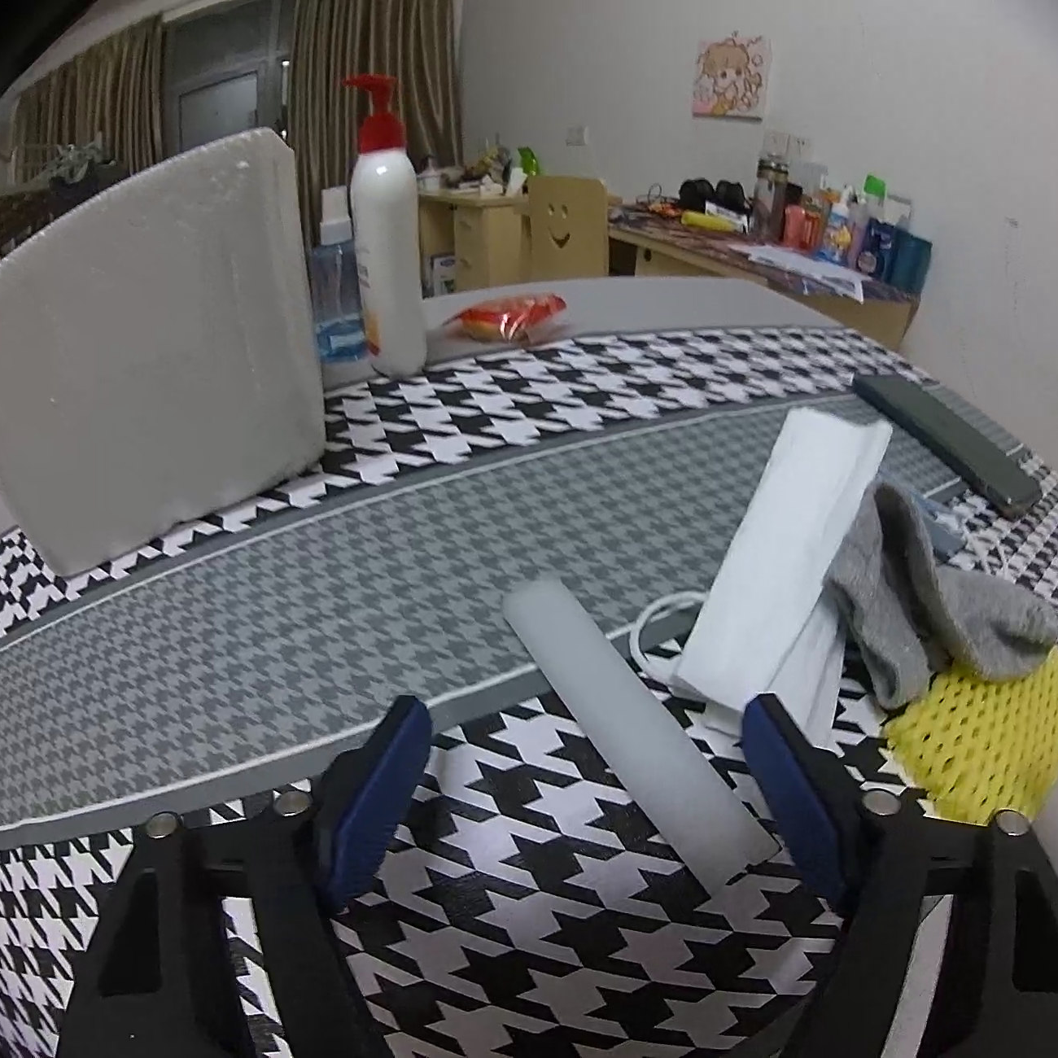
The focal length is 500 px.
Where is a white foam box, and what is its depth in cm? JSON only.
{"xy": [185, 351], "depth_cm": 13.6}
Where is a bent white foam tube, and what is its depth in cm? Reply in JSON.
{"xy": [701, 817], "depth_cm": 12.0}
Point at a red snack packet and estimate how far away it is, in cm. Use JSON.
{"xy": [501, 317], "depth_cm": 31.8}
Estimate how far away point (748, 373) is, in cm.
32.5
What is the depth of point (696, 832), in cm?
11.8
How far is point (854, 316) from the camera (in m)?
0.76
